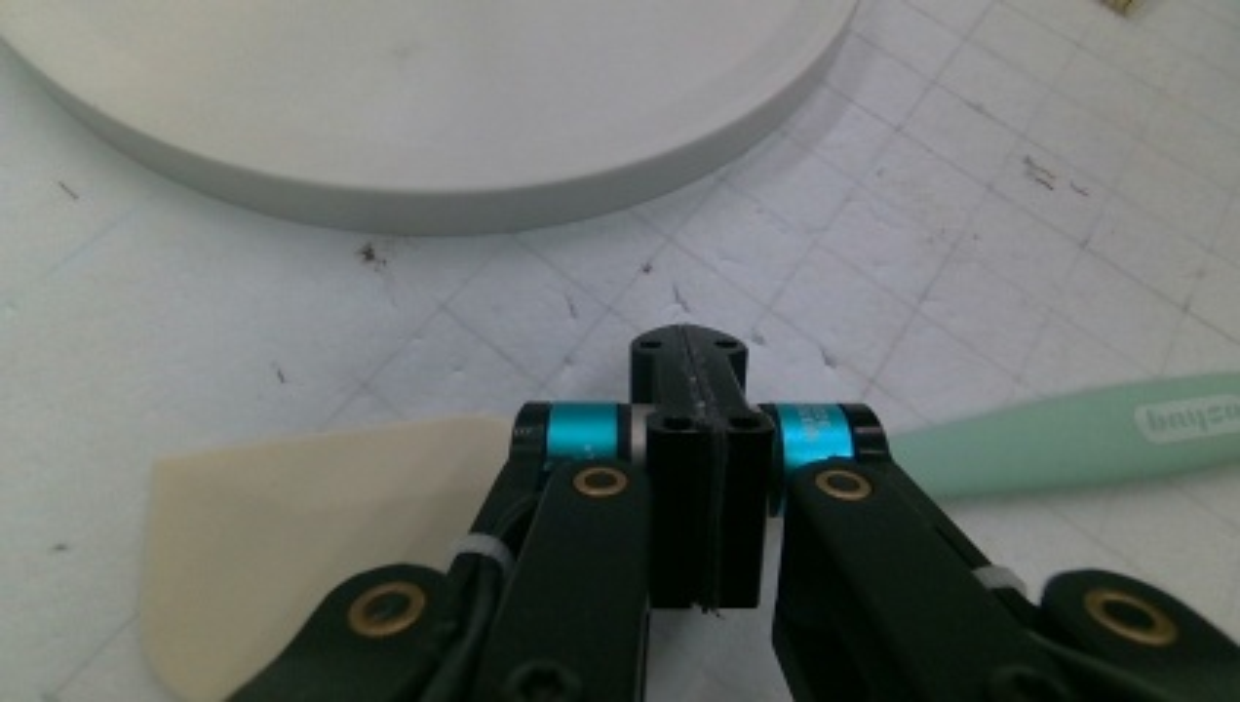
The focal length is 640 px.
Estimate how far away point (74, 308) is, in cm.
10.9
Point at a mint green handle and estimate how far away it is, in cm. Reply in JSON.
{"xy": [1156, 428], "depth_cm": 11.4}
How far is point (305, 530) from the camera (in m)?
0.099
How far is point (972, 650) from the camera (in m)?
0.046
